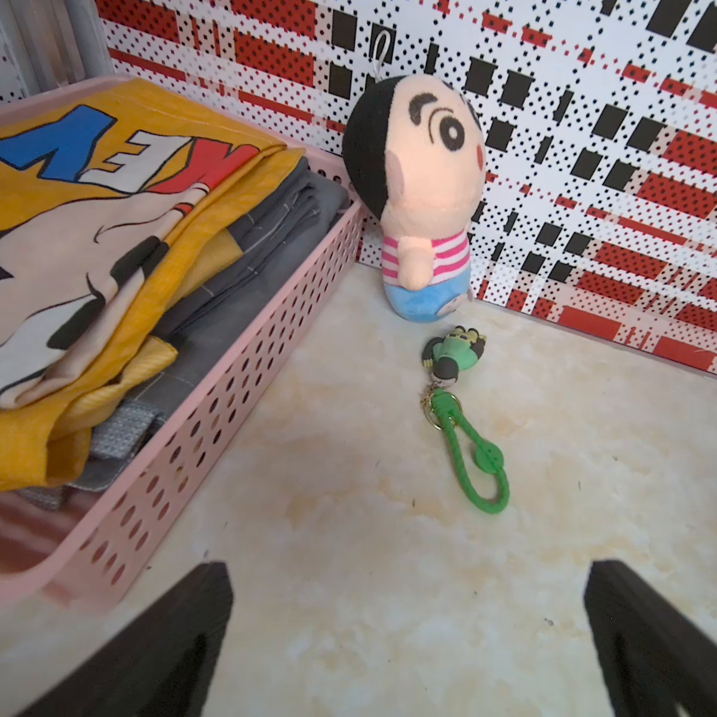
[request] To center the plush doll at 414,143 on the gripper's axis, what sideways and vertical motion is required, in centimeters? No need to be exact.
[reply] right 1 cm and up 8 cm
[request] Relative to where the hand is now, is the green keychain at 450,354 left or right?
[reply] right
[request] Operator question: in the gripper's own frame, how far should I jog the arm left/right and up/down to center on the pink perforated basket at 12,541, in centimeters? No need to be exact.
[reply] left 19 cm and down 8 cm
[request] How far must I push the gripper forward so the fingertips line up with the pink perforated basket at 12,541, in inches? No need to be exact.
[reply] around 3 in
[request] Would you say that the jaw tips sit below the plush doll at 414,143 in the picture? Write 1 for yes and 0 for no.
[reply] 1
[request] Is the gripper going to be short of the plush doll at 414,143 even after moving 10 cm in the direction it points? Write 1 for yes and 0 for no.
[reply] 1
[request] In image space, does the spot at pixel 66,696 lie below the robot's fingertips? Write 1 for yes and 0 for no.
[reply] 1
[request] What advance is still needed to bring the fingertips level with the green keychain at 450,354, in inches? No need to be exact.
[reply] around 9 in
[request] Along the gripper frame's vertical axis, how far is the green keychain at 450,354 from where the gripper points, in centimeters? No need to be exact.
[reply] down 6 cm
